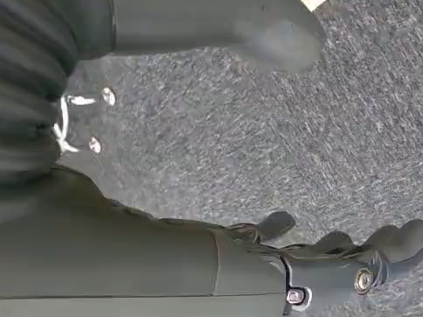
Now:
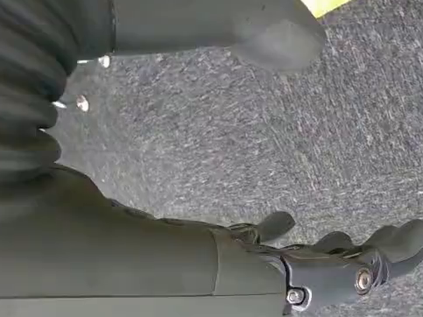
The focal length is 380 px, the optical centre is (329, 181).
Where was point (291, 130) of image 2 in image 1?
[300, 133]
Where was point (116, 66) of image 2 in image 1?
[122, 102]
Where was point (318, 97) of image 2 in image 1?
[321, 94]
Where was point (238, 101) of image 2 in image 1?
[243, 113]
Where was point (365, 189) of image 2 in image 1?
[384, 179]
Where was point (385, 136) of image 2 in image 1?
[395, 119]
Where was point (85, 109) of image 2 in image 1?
[97, 150]
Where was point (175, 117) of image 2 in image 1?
[184, 142]
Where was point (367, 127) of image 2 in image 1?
[375, 114]
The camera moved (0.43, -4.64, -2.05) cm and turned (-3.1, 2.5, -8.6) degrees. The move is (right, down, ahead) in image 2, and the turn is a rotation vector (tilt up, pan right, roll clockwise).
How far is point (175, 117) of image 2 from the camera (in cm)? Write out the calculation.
Same point in image 1: (184, 142)
Lens distortion: small
Corrected for the turn = (184, 142) rotated by (3.1, -2.5, 8.6) degrees = (173, 97)
Parallax in y = 97 - 117 = -20 px
Pixels from centre = 97 - 181 = -84 px
Depth = (focal length * move down - pixels from centre * move ahead) / parallax = (380 * (-4.64) - (-84) * (-2.05)) / (-20) = (-1763.2 - 172.2) / (-20) = -1935.4 / (-20) = 96.8 cm
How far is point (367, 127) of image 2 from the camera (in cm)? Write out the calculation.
Same point in image 1: (375, 114)
Lens distortion: small
Corrected for the turn = (375, 114) rotated by (3.1, -2.5, 8.6) degrees = (370, 100)
Parallax in y = 100 - 127 = -27 px
Pixels from centre = 100 - 181 = -81 px
Depth = (focal length * move down - pixels from centre * move ahead) / parallax = (380 * (-4.64) - (-81) * (-2.05)) / (-27) = (-1763.2 - 166.05) / (-27) = -1929.25 / (-27) = 71.5 cm
